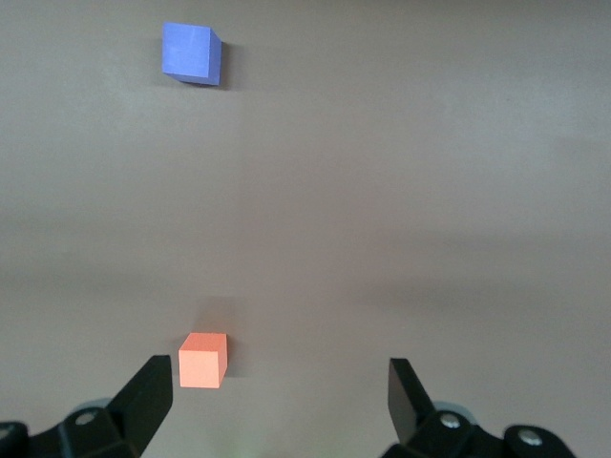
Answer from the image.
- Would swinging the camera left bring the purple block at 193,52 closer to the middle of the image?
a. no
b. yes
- b
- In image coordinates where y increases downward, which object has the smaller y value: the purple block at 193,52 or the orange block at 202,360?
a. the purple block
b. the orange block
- a
